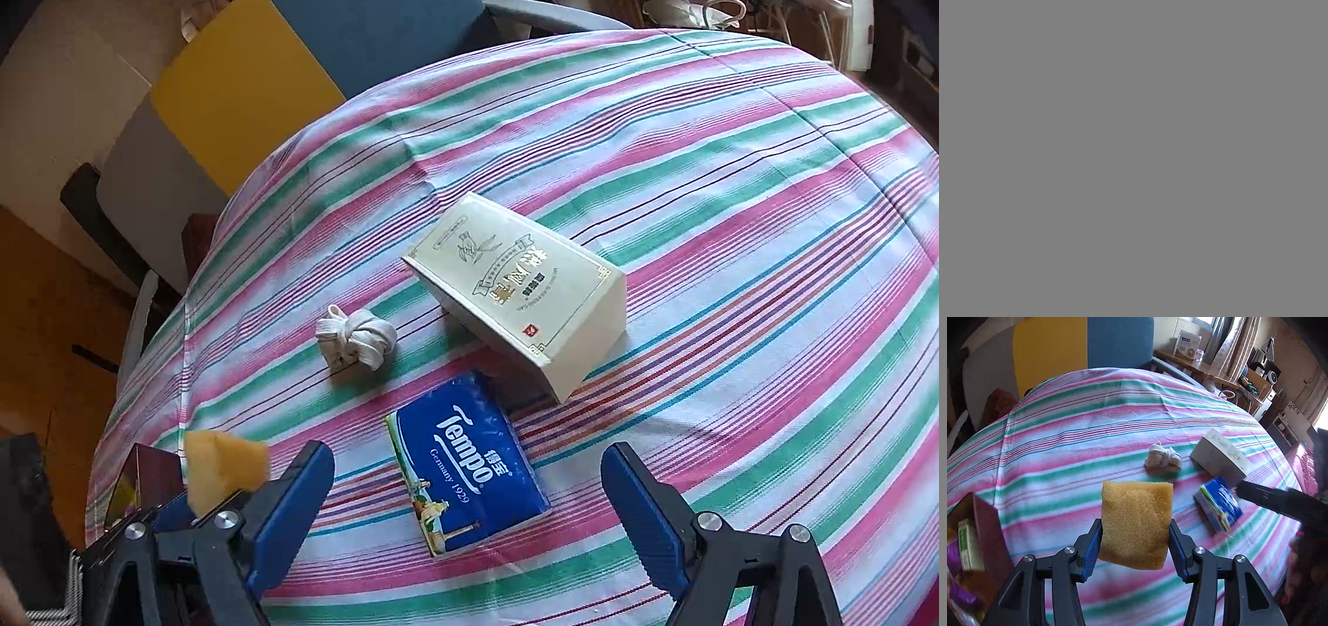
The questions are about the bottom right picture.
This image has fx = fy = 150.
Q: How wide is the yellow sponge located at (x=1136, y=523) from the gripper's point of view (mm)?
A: 49 mm
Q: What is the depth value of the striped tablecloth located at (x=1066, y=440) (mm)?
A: 212 mm
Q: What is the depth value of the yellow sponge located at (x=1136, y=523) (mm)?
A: 103 mm
